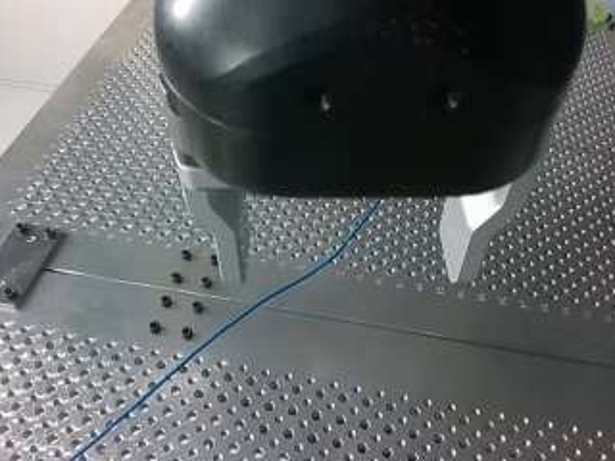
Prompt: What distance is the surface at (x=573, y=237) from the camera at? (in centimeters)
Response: 63.5

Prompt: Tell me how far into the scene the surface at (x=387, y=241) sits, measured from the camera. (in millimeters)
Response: 618

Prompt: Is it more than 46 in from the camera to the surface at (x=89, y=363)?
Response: no

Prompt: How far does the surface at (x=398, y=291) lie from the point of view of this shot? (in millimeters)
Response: 572

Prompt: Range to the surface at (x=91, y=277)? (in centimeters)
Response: 56.4

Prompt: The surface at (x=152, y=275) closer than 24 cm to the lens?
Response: no

